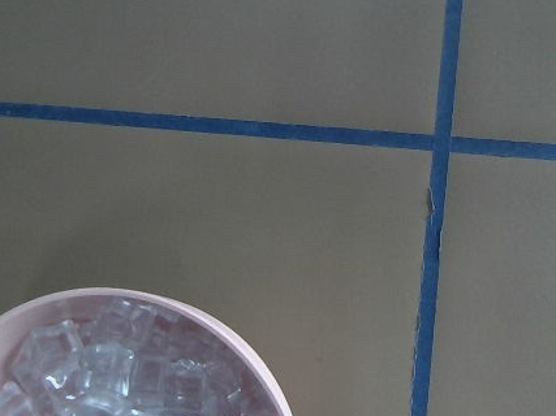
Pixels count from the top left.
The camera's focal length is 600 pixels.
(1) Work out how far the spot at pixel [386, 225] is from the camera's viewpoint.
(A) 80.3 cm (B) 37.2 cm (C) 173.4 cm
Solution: B
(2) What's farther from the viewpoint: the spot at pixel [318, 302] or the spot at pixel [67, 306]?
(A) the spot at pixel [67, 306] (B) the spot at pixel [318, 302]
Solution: B
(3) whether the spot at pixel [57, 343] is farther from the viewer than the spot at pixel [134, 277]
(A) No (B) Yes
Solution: A
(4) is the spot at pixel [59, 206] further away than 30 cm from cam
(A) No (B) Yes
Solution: B
